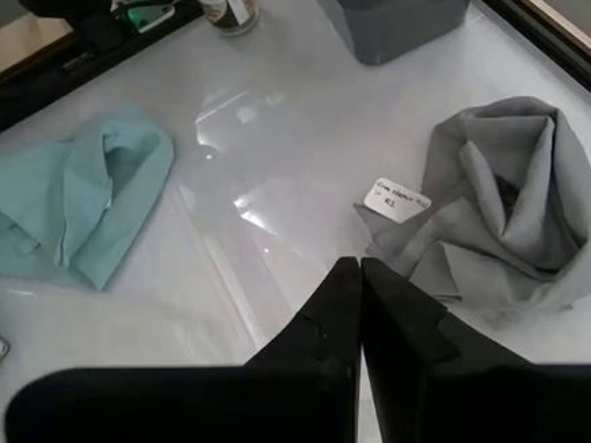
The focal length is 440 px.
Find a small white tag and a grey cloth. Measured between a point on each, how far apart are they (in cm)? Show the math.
Small white tag: pixel (396, 201), depth ~ 37.5 cm
Grey cloth: pixel (500, 251), depth ~ 30.1 cm
Offset in the image plane ~ 6.9 cm
Depth offset = 37.5 - 30.1 = 7.4 cm
Straight-line distance = sqrt(offset in the image plane**2 + depth offset**2) = sqrt(6.9**2 + 7.4**2) = 10.1 cm
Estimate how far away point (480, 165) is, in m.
0.324
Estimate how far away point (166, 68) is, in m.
0.514
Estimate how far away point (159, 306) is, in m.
0.392
